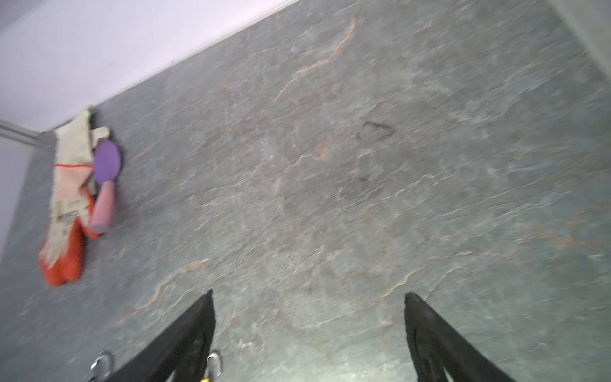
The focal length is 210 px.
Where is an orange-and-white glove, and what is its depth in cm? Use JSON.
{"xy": [60, 256], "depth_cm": 39.5}
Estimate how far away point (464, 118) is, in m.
0.25
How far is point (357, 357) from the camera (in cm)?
22.5
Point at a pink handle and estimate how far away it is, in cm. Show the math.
Pixel: (102, 208)
Opposite edges: (98, 233), (109, 181)
Apparent size = sqrt((109 - 98)^2 + (233 - 181)^2) = 53 px
Physical size: about 10.0 cm
Distance from the camera = focal length * physical size / apparent size = 210 * 10.0 / 53 = 39.6 cm
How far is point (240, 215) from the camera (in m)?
0.32
